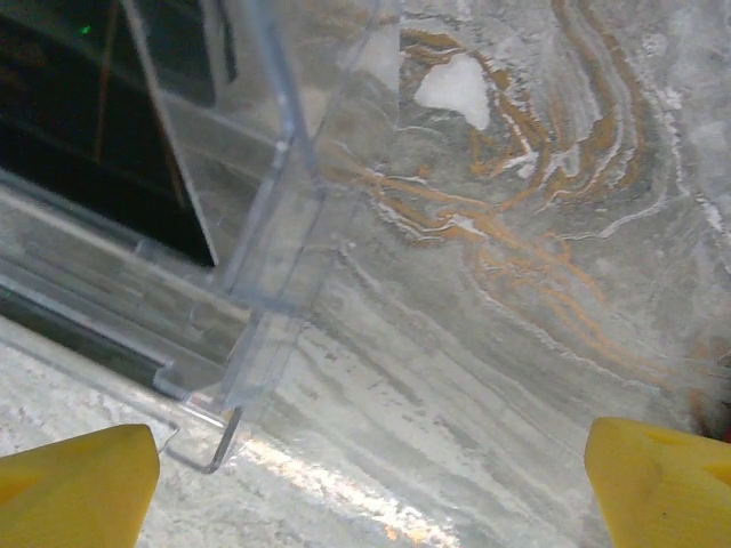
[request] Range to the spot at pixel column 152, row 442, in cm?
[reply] 9.4 cm
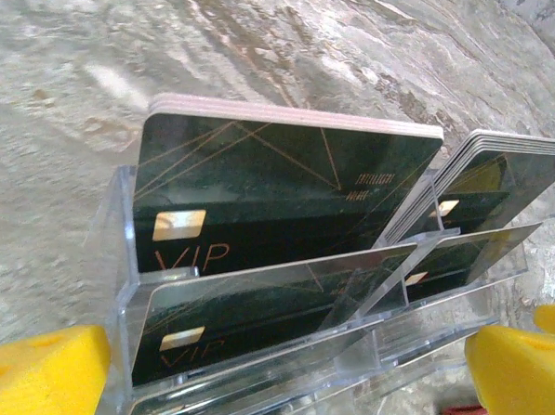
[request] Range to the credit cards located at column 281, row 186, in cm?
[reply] 9.4 cm
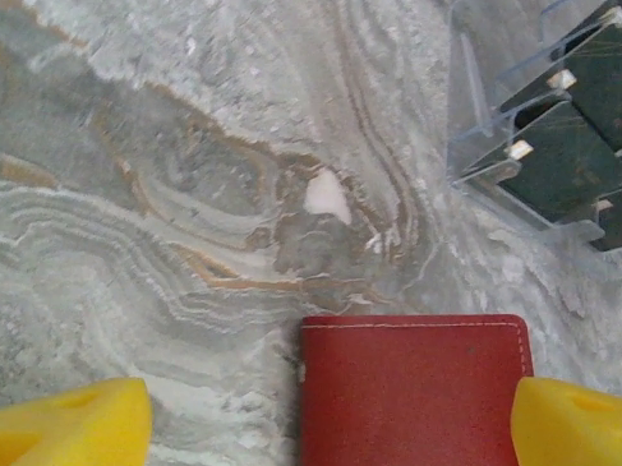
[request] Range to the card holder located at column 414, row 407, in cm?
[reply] 14.7 cm
